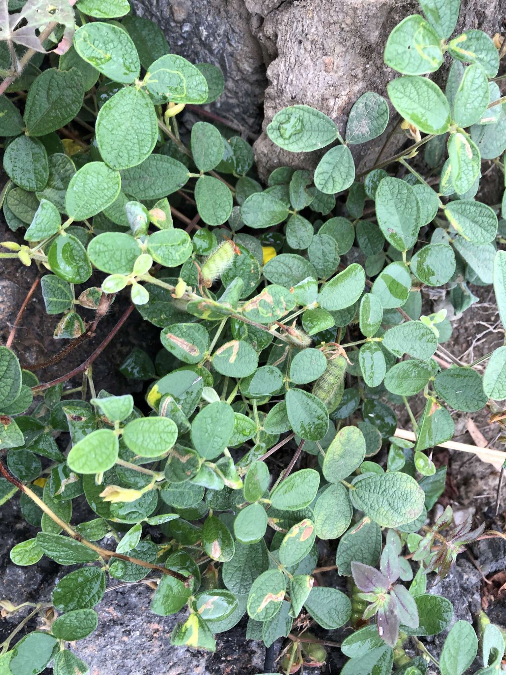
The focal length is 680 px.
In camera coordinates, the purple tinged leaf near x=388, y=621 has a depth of 20.9 centimeters.
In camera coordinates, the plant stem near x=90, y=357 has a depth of 22.1 centimeters.
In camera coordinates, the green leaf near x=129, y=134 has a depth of 19.1 centimeters.
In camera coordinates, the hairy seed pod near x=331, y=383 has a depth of 21.8 centimeters.
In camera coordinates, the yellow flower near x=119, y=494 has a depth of 17.9 centimeters.
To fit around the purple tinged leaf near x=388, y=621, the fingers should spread 0.7 centimeters.
